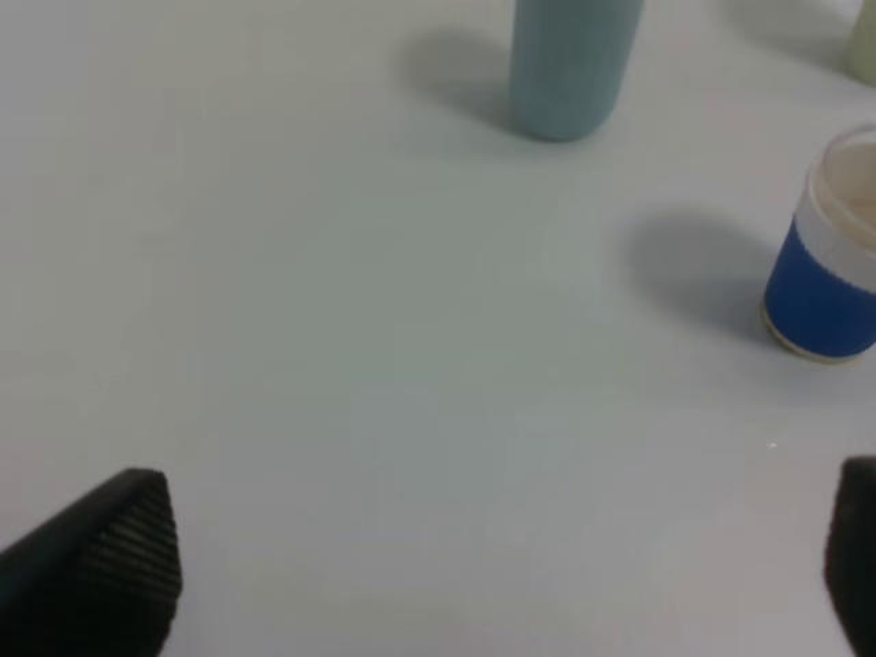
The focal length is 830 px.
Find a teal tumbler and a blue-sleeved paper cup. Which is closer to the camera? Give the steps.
Teal tumbler: pixel (572, 44), depth ≈ 39.8 cm
Blue-sleeved paper cup: pixel (819, 307), depth ≈ 34.0 cm
Comparison: 34.0 < 39.8
Answer: blue-sleeved paper cup
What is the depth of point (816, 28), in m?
0.54
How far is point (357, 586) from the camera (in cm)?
30.3
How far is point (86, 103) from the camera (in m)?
0.47
